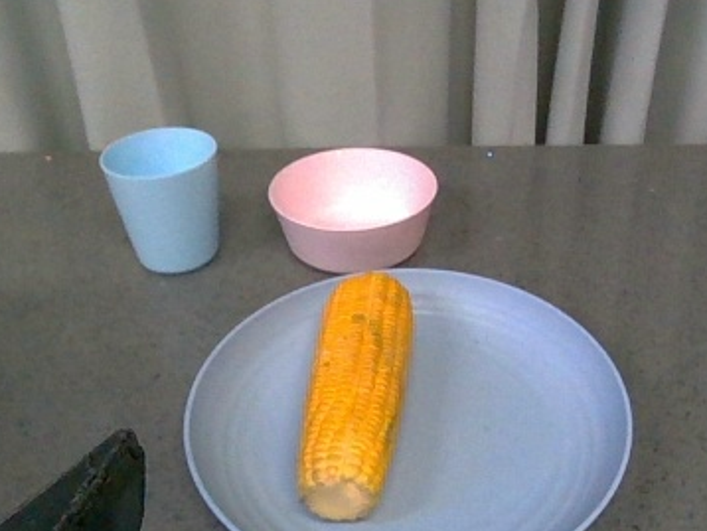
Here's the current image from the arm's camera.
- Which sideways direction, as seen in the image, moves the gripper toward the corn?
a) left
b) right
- a) left
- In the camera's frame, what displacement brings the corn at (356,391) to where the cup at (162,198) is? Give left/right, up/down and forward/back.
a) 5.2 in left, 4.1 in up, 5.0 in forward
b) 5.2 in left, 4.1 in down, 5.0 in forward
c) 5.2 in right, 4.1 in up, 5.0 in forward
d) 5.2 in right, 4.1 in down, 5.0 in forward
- a) 5.2 in left, 4.1 in up, 5.0 in forward
